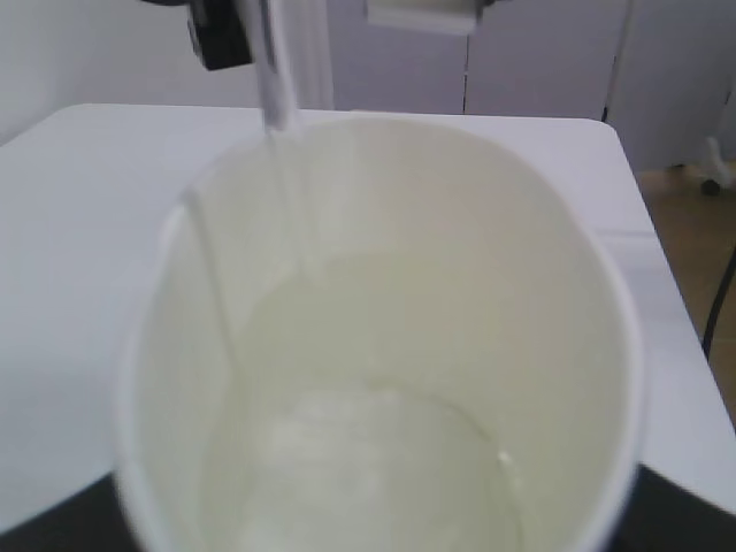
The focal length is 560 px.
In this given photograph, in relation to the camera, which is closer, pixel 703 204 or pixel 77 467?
pixel 77 467

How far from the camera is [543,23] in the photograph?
4.822ft

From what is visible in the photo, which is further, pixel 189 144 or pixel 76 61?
pixel 76 61

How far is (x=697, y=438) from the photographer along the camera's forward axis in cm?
26.9

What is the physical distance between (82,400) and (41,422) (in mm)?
20

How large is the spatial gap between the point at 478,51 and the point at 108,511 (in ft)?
5.196

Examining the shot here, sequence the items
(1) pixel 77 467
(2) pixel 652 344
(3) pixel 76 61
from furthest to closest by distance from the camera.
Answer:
(3) pixel 76 61, (2) pixel 652 344, (1) pixel 77 467

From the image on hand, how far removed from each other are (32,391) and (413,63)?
138.6 cm

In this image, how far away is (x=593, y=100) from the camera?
5.315 feet

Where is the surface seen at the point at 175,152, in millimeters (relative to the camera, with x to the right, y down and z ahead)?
(-183, -100, 539)

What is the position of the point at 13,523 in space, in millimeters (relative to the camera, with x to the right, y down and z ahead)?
(-152, 114, 244)

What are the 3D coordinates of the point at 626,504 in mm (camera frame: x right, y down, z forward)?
(32, 30, 70)

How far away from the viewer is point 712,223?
1761mm

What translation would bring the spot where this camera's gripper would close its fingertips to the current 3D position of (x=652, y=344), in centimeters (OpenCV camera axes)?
(15.6, 1.3, 19.9)

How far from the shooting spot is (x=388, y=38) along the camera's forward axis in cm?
147.7

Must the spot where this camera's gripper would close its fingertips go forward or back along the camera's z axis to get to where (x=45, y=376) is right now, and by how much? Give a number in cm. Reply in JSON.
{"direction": "forward", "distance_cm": 19.3}

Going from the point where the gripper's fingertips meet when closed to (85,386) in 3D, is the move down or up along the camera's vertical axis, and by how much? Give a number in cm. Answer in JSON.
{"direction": "down", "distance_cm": 3.4}

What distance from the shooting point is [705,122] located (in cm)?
175.0

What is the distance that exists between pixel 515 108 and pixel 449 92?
0.200 meters

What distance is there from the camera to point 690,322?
0.332 metres

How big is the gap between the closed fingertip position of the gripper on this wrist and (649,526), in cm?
6.3

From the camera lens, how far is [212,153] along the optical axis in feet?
1.750

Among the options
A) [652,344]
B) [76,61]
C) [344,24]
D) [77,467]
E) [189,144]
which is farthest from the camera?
[344,24]

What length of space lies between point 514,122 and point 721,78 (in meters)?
1.446

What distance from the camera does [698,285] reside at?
1534 mm

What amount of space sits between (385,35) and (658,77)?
797 millimetres

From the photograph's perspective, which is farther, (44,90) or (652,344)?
(44,90)
